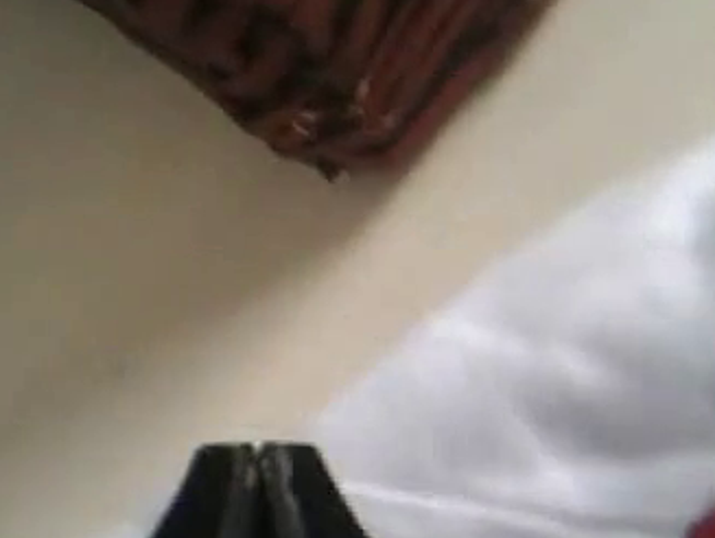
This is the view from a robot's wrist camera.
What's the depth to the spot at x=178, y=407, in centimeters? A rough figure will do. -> 24 centimeters
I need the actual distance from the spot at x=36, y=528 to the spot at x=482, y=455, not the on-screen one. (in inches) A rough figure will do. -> 4 inches
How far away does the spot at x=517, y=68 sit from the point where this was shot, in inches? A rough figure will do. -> 9 inches
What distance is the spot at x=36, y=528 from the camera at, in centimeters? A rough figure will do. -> 25 centimeters
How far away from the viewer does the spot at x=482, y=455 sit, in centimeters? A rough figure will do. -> 20 centimeters
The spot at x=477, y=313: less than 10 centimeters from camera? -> no
